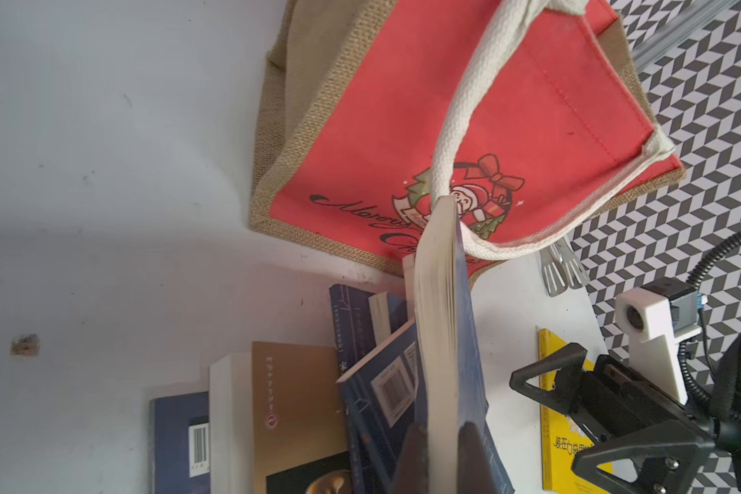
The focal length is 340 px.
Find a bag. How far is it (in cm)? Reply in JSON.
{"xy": [507, 109], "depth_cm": 20.0}
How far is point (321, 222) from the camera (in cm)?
28.7
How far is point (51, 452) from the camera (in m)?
0.17
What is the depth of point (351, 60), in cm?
17.7
